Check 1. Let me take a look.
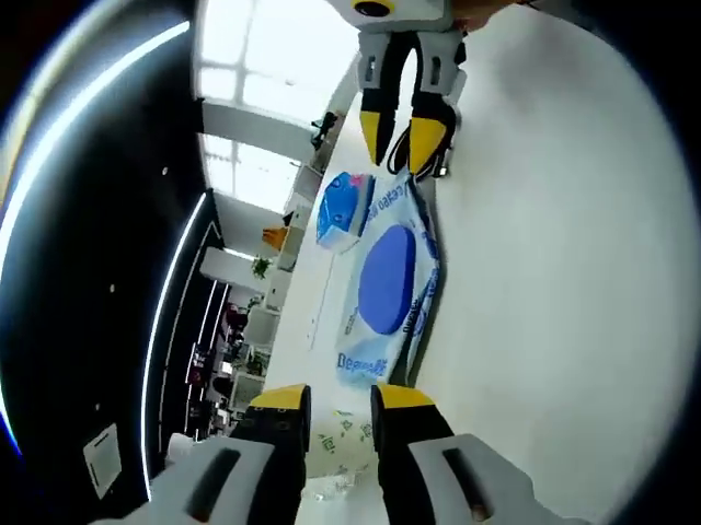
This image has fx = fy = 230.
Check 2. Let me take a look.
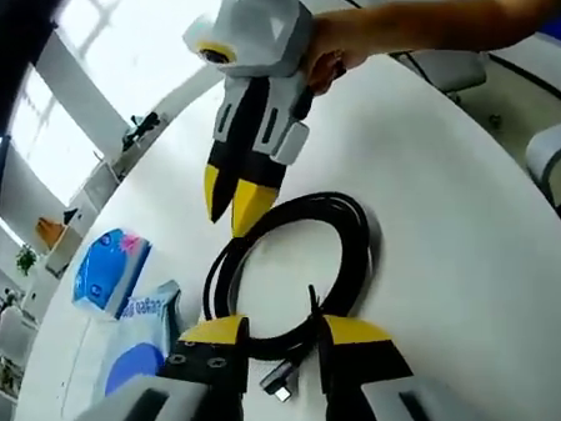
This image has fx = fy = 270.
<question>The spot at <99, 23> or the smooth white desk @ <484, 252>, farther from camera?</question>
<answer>The spot at <99, 23>.</answer>
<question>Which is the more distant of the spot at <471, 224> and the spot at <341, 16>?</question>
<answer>The spot at <341, 16>.</answer>
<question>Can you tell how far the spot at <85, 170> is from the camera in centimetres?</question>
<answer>298 cm.</answer>
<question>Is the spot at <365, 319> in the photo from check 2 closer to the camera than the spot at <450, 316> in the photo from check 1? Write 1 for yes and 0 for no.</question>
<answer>1</answer>
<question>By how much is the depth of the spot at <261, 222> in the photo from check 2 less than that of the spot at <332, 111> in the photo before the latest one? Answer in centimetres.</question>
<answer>189 cm.</answer>
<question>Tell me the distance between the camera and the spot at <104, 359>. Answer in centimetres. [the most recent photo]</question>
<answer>20 cm.</answer>
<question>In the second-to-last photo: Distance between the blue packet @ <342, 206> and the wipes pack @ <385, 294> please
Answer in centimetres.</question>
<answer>21 cm.</answer>
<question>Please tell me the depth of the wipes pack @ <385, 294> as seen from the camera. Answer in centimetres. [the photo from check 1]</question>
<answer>22 cm.</answer>
